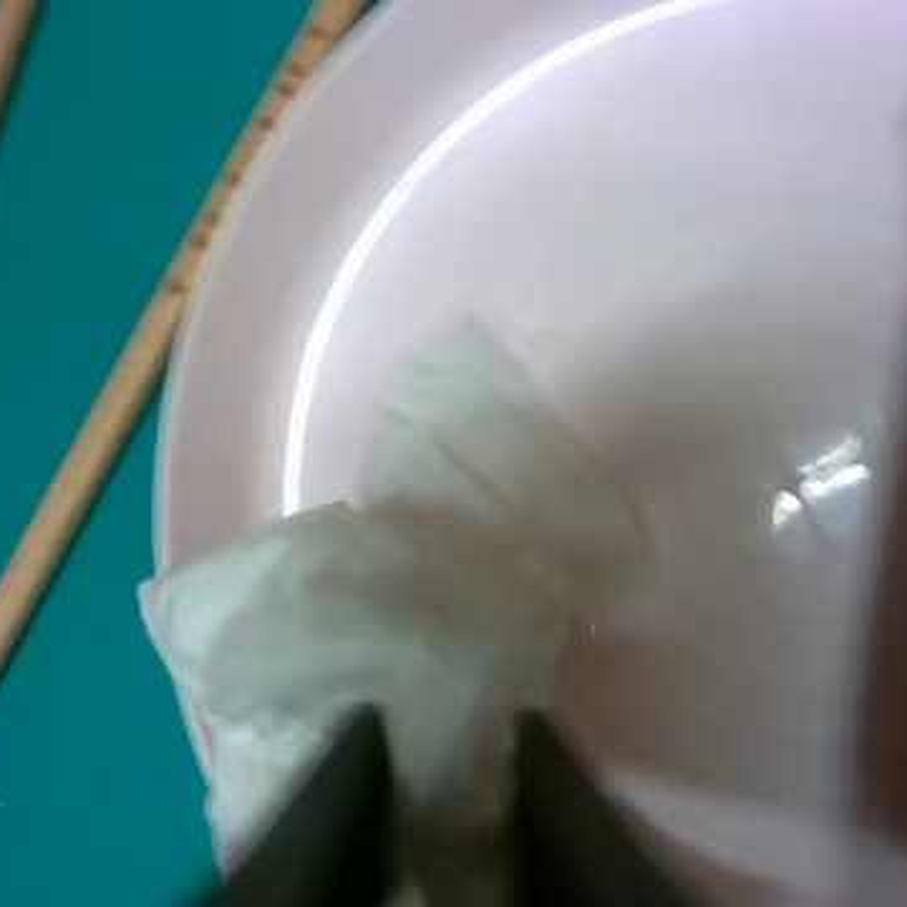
The horizontal direction the plate located at 663,185 must move in the image to reach the teal tray located at 64,817 is left.
Gripper direction (vertical, image) to get closer to the plate located at 663,185: up.
Sliding the plate located at 663,185 over to the teal tray located at 64,817 would move it in the image in this vertical direction: down.
